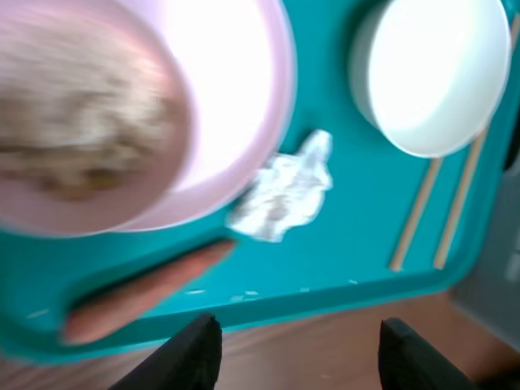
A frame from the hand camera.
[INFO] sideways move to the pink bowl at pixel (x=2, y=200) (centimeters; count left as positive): +14.9
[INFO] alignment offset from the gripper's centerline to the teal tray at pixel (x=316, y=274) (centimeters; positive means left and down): [-1.4, +13.2]
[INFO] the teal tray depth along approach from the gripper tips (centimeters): 19.6
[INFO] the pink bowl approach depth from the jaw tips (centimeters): 9.6
